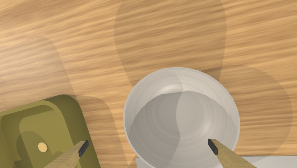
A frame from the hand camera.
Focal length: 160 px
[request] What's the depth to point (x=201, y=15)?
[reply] 0.226 m.
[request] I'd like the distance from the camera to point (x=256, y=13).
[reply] 0.211 m.
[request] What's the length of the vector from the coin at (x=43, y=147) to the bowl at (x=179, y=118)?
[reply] 0.282 m.
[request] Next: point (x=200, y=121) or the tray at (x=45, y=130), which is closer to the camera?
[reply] Point (x=200, y=121).
